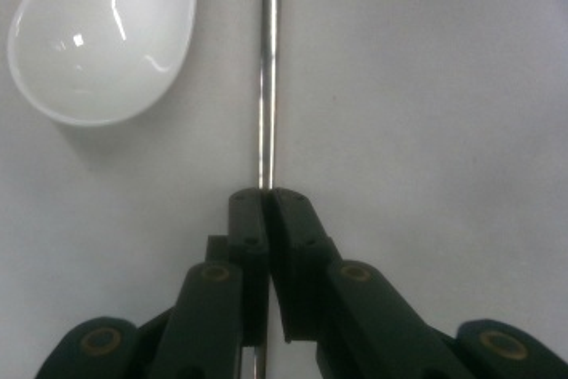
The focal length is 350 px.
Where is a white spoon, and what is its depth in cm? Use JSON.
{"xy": [98, 59], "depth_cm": 10.6}
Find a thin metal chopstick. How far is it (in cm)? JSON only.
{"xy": [264, 96], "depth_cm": 10.7}
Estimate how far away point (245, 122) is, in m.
0.11
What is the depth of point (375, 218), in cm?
11.1
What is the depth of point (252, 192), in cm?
9.6
